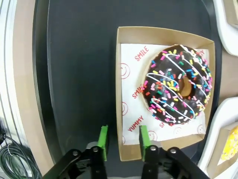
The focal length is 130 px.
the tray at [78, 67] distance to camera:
14.6 cm
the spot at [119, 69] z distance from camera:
12.7 cm
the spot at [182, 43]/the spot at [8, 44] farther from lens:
the spot at [8, 44]
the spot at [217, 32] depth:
15.9 cm
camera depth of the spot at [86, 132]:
16.4 cm
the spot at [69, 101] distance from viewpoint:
15.2 cm
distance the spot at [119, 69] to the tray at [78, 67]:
5.0 cm
